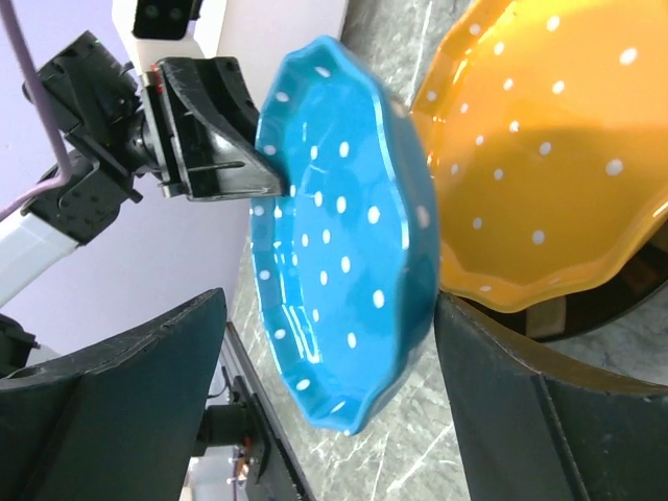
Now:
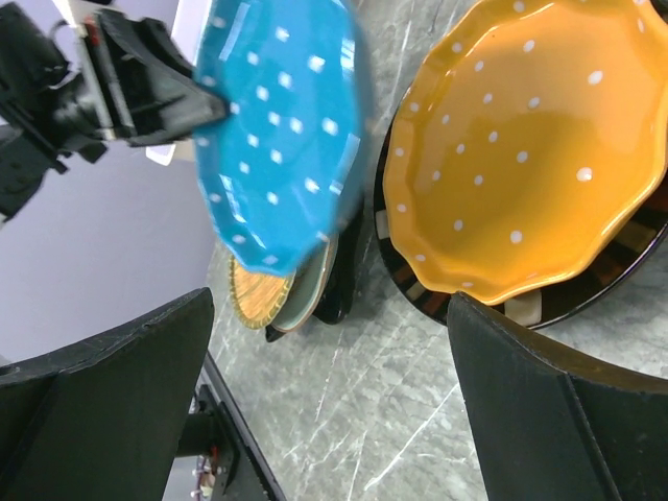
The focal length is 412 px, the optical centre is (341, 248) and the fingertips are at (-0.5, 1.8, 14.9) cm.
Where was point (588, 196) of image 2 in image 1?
[618, 193]
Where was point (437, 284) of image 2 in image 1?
[454, 287]
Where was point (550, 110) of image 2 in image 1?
[576, 95]
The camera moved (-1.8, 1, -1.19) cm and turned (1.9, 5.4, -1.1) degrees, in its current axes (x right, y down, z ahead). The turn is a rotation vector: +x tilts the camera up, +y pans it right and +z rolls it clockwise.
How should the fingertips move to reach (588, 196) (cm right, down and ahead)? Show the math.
Match in image 1: (618, 193)
Lens distortion: small
Without the rotation = (618, 193) rotated by (-1.9, -5.4, 1.1) degrees = (565, 214)
Shift in x = 565 - 588 = -23 px
Pixels from centre = 565 - 341 = 224 px
Depth = (focal length * move right - pixels from centre * move ahead) / shift = (412 * (-1.8) - 224 * (-1.19)) / (-23) = (-741.6 - (-266.56)) / (-23) = -475.04 / (-23) = 20.7 cm
Right of the camera ≈ 12.6 cm
Down from the camera ≈ -2.6 cm
From the fingertips = (right, down, depth) - fingertips = (12.6, -2.6, 20.7) - (-0.5, 1.8, 14.9) = (13.1, -4.4, 5.8) cm
Between the fingers? no
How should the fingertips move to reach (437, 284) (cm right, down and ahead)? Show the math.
Match in image 1: (454, 287)
Lens distortion: small
Without the rotation = (454, 287) rotated by (-1.9, -5.4, 1.1) degrees = (413, 302)
Shift in x = 413 - 437 = -24 px
Pixels from centre = 413 - 341 = 72 px
Depth = (focal length * move right - pixels from centre * move ahead) / shift = (412 * (-1.8) - 72 * (-1.19)) / (-24) = (-741.6 - (-85.68)) / (-24) = -655.92 / (-24) = 27.3 cm
Right of the camera = (x - centre x) * depth / focal length = (437 - 341) * 27.3 / 412 = 6.4 cm
Down from the camera = (y - centre y) * depth / focal length = (284 - 248) * 27.3 / 412 = 2.4 cm
From the fingertips = (right, down, depth) - fingertips = (6.4, 2.4, 27.3) - (-0.5, 1.8, 14.9) = (6.9, 0.6, 12.4) cm
Between the fingers? no
